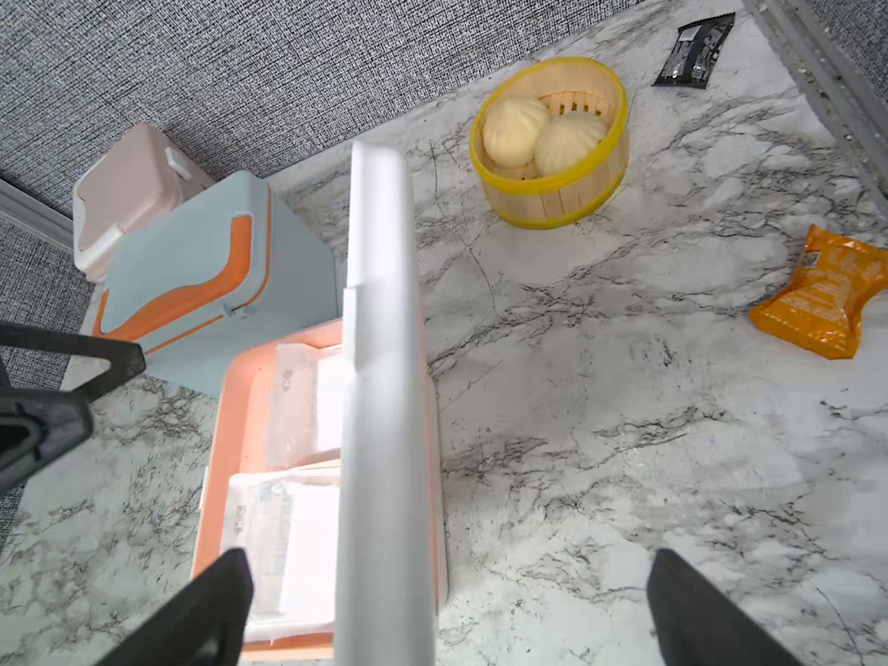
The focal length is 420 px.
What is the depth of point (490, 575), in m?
0.35
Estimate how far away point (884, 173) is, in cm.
37.5
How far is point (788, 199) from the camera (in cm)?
38.5
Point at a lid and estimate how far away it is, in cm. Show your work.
Location: (190, 270)
Edge pixels: (96, 321), (270, 222)
Size in pixels = √((270 − 96)² + (321 − 222)²) = 200 px
Actual size ≈ 21.2 cm
Depth = focal length × actual size / size in pixels = 420 × 21.2 / 200 = 44.5 cm
